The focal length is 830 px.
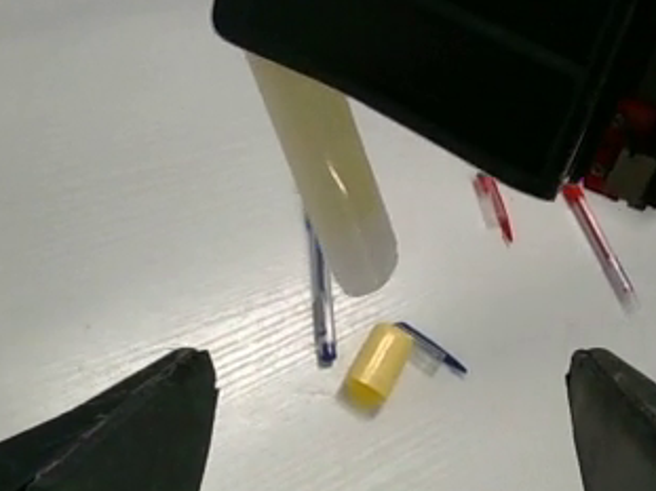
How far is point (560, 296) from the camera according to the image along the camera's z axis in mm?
498

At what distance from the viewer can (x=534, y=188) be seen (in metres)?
0.147

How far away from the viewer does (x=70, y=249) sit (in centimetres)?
43.1

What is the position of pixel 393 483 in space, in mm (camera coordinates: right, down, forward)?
(34, 121, 413)

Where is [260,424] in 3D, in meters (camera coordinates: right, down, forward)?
(-0.032, 0.089, 0.411)

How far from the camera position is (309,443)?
41.3 cm

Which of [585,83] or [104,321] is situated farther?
[104,321]

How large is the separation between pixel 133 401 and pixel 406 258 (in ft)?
1.229

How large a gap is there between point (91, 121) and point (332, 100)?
0.326 metres

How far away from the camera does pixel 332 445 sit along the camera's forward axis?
41.5 cm

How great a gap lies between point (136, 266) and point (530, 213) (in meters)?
0.247

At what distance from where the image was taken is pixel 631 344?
1.622 ft

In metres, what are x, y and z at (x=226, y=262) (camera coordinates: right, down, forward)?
(-0.053, 0.009, 0.450)

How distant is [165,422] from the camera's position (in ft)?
0.404

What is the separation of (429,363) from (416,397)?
0.072 ft

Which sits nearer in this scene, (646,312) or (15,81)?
(15,81)

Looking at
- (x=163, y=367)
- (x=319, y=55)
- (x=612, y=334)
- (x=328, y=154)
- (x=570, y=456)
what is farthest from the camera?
(x=612, y=334)

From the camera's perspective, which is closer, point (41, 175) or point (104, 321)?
point (104, 321)

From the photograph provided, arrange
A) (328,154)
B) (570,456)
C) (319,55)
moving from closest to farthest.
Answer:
(319,55) → (328,154) → (570,456)

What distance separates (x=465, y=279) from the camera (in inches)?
19.12

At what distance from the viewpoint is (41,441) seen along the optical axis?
4.03 inches

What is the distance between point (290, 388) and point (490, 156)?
0.293 m
